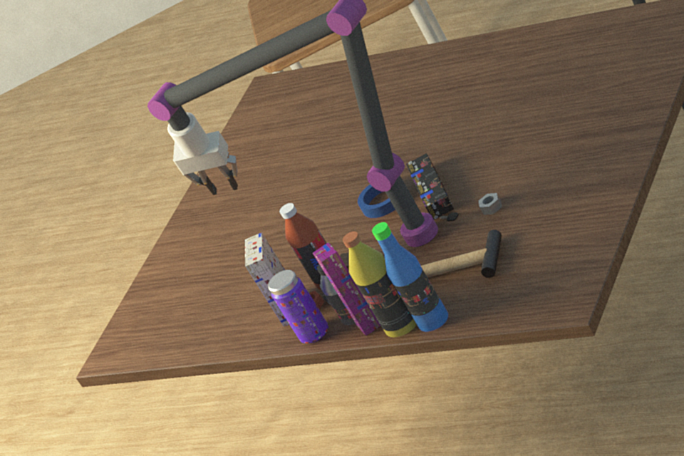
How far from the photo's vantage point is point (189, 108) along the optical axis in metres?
6.532

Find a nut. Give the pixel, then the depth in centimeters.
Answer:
(490, 204), 422.4 centimeters

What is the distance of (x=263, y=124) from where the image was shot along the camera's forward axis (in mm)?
4925

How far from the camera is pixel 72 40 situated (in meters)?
7.158

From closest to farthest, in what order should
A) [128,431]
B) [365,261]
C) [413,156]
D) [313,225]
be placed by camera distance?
[365,261] < [313,225] < [413,156] < [128,431]

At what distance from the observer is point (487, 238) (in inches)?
162.70

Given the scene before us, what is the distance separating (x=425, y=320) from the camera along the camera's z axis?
4.016 m

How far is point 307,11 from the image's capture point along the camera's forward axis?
5607 millimetres

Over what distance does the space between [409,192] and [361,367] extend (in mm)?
991

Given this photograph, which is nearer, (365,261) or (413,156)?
(365,261)

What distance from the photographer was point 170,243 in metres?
4.709

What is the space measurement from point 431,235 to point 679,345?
2.368 ft

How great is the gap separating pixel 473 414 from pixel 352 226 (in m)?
0.617

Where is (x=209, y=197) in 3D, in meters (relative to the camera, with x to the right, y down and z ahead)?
(-0.288, -0.066, 4.783)

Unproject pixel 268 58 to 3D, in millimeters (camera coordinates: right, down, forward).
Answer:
(-135, -313, 4064)

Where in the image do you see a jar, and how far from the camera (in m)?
(298,306), 4.121 m

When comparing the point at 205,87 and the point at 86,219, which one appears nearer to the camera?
the point at 205,87

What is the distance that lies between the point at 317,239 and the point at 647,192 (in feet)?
2.102

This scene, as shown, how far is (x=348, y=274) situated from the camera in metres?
4.047
